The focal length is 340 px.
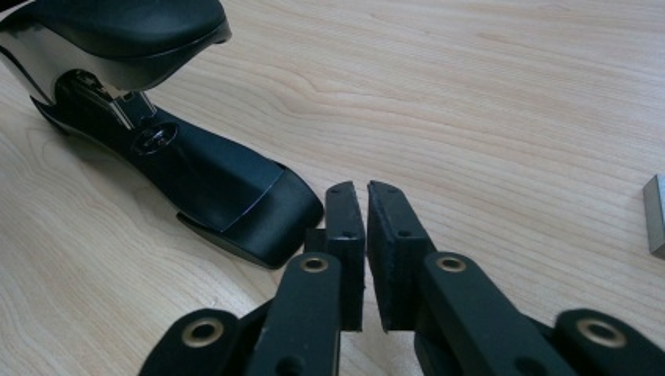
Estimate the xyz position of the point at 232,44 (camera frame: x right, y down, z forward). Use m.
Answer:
(-0.083, -0.121, 0.286)

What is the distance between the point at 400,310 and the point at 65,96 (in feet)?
0.81

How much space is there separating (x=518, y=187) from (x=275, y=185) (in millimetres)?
116

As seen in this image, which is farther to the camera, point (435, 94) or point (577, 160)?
point (435, 94)

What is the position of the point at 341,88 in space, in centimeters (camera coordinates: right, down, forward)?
(0.6, -6.6, 22.8)

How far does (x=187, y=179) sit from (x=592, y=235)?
0.19 metres

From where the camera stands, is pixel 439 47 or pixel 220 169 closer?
pixel 220 169

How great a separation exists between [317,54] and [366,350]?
0.696 ft

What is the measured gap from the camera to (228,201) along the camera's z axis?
0.16 metres

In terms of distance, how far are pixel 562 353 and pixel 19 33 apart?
0.21m

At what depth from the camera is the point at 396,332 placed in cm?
12.7

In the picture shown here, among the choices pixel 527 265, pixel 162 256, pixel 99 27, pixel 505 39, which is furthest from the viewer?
pixel 505 39

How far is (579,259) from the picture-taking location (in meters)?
0.14

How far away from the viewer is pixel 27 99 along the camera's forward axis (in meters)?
0.27

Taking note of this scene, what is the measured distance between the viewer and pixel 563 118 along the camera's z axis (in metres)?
0.19

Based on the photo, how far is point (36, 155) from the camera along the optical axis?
0.22m

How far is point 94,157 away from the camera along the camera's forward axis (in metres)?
0.21

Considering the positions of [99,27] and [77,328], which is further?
[77,328]

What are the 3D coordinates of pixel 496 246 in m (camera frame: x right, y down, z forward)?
(0.070, 0.025, 0.144)

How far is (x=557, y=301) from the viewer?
0.13 metres

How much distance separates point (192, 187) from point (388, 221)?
0.12m

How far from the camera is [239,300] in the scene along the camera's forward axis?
143mm

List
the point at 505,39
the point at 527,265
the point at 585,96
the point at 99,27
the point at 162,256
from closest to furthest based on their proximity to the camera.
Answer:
the point at 99,27 < the point at 527,265 < the point at 162,256 < the point at 585,96 < the point at 505,39
